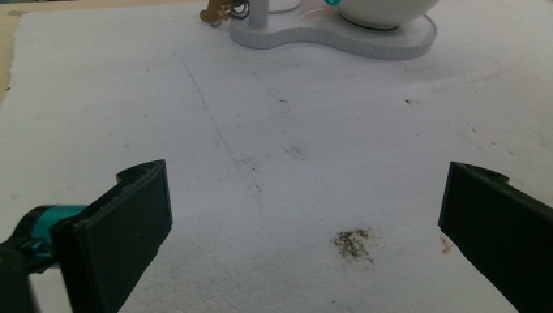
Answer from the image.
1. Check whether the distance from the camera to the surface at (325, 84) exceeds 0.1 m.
Yes
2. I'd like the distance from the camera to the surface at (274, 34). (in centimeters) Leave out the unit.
28.8
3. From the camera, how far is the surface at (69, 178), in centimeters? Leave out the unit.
16.8
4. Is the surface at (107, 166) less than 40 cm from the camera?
Yes
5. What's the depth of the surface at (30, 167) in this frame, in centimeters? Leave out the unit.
17.0
